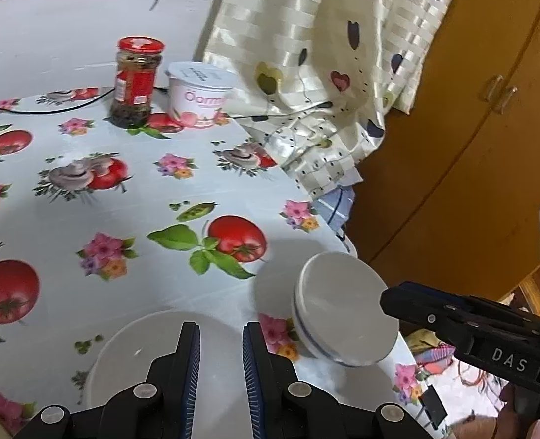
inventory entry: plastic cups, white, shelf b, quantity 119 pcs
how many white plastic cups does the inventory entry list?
119 pcs

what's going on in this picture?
a black gripper is reaching over a table with a floral and fruit print cover, where there are white cup-like containers and a couple of small containers near the back.

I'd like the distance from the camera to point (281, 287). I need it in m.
0.314

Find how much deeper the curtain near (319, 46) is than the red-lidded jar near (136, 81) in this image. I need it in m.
0.252

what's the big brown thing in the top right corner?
it's a brown wood-look panel, maybe a door.

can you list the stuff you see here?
white cup-like containers, a jar, a small pink and white tub, a patterned tablecloth, a curtain, a brown wooden panel and a black gripper.

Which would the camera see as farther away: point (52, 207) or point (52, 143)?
point (52, 143)

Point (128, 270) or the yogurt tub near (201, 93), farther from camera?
yogurt tub near (201, 93)

